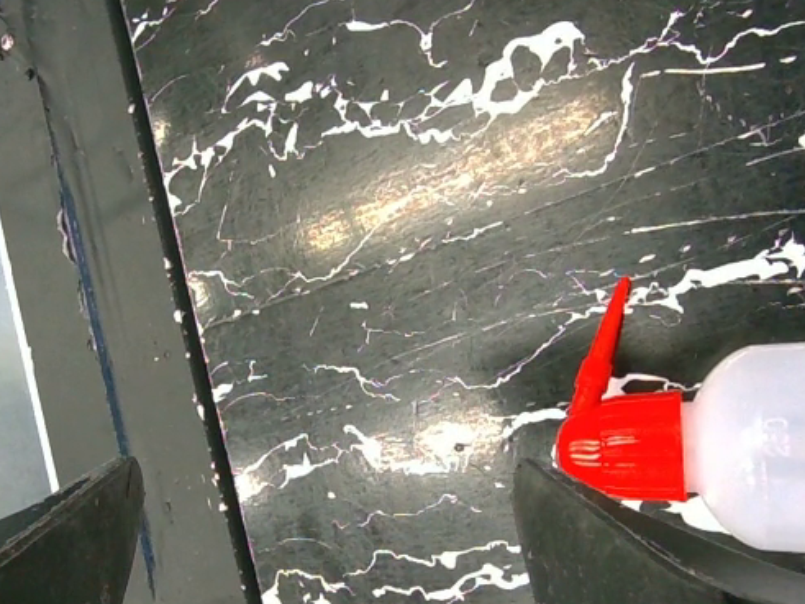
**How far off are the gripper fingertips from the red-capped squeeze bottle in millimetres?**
The Euclidean distance from the gripper fingertips to the red-capped squeeze bottle is 118 mm.

